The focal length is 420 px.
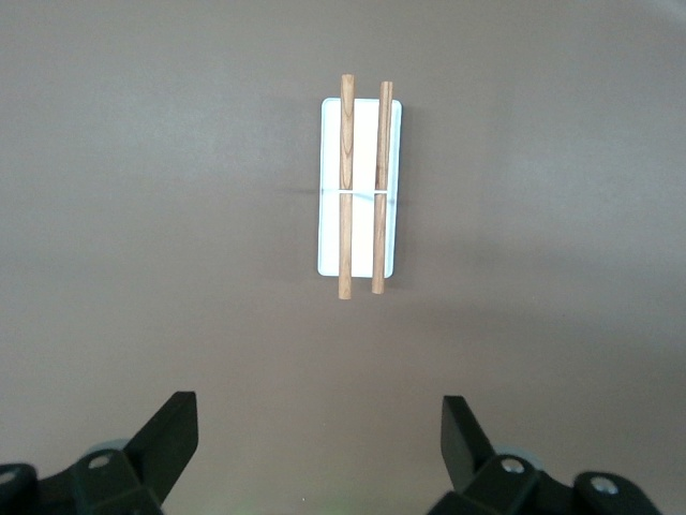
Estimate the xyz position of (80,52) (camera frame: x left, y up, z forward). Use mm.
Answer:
(355, 281, 551)

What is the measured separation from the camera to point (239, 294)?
1.990 feet

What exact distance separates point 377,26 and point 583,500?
0.576 m

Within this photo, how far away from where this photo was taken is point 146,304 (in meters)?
0.611

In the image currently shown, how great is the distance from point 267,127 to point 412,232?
246 mm

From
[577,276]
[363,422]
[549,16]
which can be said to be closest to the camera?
[549,16]

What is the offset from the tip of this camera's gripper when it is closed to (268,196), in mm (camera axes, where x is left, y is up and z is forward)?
(99, 153, 417)

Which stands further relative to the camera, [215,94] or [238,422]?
[238,422]

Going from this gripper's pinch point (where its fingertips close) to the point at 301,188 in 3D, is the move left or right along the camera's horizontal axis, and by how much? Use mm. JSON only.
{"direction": "left", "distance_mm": 52}

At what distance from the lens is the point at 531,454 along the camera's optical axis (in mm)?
643

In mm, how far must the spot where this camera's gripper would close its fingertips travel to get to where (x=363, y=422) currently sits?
510

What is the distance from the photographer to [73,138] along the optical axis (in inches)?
22.47

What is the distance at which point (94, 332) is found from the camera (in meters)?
0.619

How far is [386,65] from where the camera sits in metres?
0.549

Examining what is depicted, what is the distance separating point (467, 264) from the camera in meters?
0.594

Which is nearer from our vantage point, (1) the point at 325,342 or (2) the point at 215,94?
(2) the point at 215,94

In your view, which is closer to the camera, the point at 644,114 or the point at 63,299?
the point at 644,114

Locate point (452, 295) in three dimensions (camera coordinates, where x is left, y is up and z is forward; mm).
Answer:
(-154, -48, 602)

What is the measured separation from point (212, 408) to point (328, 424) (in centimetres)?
18.0

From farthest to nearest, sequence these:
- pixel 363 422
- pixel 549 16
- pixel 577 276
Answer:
pixel 363 422, pixel 577 276, pixel 549 16

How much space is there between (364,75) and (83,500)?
55.5cm

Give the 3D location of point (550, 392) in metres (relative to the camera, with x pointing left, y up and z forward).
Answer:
(-0.309, -0.197, 0.626)

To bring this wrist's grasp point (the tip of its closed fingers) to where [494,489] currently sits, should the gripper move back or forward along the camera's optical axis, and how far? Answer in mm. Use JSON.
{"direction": "back", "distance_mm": 66}

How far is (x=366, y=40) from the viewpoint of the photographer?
544 mm

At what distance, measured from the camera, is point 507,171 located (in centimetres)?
57.0

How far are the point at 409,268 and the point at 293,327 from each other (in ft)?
0.629

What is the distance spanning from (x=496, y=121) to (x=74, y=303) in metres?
0.659
